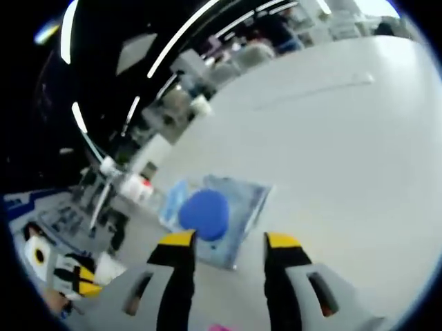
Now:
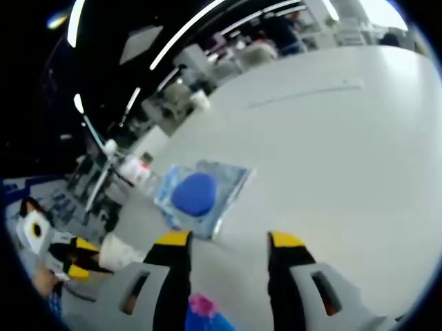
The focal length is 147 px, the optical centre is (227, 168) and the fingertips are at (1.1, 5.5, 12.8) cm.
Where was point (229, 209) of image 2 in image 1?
[247, 237]
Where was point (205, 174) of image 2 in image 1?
[214, 191]
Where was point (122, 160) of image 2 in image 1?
[122, 177]
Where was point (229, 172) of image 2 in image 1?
[243, 190]
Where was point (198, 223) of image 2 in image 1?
[211, 250]
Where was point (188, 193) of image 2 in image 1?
[197, 212]
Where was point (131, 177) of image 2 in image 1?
[133, 197]
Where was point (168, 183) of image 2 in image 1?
[173, 200]
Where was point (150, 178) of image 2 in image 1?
[153, 196]
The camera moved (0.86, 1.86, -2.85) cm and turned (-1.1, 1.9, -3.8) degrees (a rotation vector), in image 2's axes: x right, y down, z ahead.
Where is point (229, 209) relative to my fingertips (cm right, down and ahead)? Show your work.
Same point in image 1: (247, 237)
Lens distortion: too large to triangulate
Depth by eye ≈ 18.0 cm
Right of the camera ≈ 0.2 cm
Down from the camera ≈ 5.2 cm
Offset = (right, down, depth) - fingertips = (0.2, 5.2, 18.0) - (1.1, 5.5, 12.8) = (-0.9, -0.3, 5.2) cm
Between the fingers? no
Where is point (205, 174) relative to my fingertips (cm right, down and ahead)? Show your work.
Same point in image 1: (214, 191)
Lens distortion: small
Without the rotation = (214, 191) rotated by (1.1, -1.9, 3.8) degrees = (208, 187)
Disparity in y = 187 - 174 = 13 px
Pixels from centre = 187 - 168 = 19 px
Depth = (focal length × move down - pixels from centre × move ahead) / disparity = (147 × 1.86 - 19 × (-2.85)) / 13 = (273.42 - (-54.15)) / 13 = 327.57 / 13 = 25.2 cm
Right of the camera = (x - centre x) × depth / focal length = (205 - 227) × 25.2 / 147 = -3.8 cm
Down from the camera = (y - centre y) × depth / focal length = (174 - 168) × 25.2 / 147 = 1.0 cm
Offset = (right, down, depth) - fingertips = (-3.8, 1.0, 25.2) - (1.1, 5.5, 12.8) = (-4.9, -4.5, 12.4) cm
Between the fingers? no
